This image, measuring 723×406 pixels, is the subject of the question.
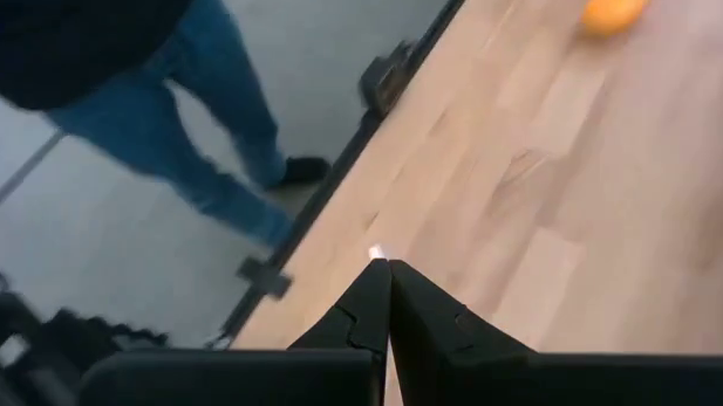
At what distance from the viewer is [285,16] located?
5.979 ft

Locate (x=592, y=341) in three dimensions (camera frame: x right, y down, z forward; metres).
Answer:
(0.191, 0.114, 0.311)

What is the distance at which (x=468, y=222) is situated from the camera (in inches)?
14.71

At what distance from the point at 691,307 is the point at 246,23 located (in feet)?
6.600

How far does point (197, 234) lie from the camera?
1.369 metres

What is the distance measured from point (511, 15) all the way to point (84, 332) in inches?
24.50

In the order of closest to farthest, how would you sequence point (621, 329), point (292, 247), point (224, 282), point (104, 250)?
point (621, 329), point (292, 247), point (224, 282), point (104, 250)

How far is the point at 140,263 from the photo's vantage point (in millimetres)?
1363

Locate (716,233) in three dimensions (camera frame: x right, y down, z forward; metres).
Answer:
(0.308, 0.026, 0.328)

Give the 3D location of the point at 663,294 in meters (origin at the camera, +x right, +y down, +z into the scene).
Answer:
(0.254, 0.077, 0.316)

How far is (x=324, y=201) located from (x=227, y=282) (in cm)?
98.8

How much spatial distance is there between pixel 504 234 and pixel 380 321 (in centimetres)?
32.2

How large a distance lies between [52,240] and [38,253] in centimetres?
6.9

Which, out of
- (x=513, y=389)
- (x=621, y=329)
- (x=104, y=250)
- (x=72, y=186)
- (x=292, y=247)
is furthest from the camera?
(x=72, y=186)

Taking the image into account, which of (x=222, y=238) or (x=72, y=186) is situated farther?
(x=72, y=186)

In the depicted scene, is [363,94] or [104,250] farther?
[104,250]

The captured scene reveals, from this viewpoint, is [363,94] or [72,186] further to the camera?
[72,186]

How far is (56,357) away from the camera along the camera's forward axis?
37.1 centimetres

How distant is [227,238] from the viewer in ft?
4.392

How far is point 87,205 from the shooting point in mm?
1524

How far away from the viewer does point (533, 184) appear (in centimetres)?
37.8

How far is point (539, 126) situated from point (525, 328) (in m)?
0.210

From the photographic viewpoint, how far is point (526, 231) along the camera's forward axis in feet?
1.180
